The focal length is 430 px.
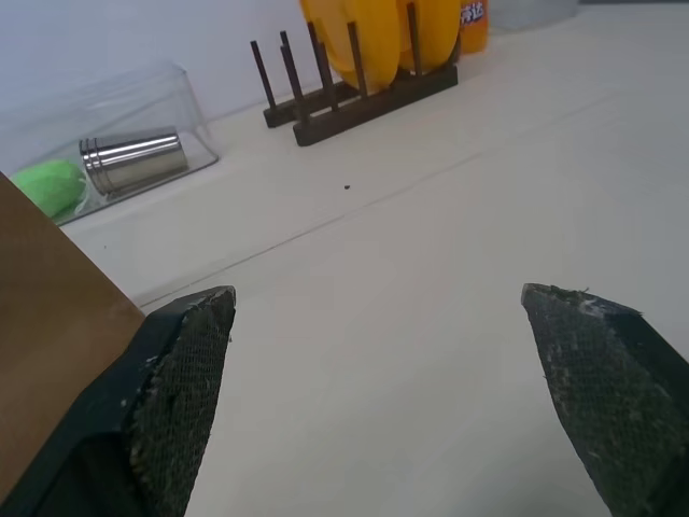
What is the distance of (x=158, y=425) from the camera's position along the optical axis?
0.06m

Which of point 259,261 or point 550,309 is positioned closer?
point 550,309

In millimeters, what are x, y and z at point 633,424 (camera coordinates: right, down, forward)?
(45, 25, 65)

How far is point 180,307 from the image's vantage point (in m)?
0.08

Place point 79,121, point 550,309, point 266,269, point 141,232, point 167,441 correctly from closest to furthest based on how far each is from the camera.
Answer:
point 167,441 → point 550,309 → point 266,269 → point 141,232 → point 79,121

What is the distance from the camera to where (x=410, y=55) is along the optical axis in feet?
1.43

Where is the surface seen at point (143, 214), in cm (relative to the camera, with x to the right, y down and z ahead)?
(-17.7, -4.3, 37.9)

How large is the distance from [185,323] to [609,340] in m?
0.07

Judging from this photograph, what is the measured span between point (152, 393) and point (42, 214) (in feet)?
0.51

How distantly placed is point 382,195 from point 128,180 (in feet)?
0.84

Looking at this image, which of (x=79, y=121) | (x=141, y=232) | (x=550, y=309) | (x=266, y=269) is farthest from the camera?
(x=79, y=121)

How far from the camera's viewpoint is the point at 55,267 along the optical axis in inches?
6.92

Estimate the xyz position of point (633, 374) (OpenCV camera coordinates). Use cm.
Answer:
(4.5, 1.7, 6.5)

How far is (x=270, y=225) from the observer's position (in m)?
0.30

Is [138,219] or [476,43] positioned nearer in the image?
[138,219]

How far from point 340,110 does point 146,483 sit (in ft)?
1.31

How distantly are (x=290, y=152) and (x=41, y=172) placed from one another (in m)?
0.23

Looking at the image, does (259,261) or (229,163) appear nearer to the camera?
(259,261)

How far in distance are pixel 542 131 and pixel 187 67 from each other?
425 millimetres

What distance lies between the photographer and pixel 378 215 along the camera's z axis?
27.9cm

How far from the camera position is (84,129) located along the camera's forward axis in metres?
0.50

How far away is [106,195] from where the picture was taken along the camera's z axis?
0.40 m

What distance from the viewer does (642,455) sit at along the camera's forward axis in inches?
2.51
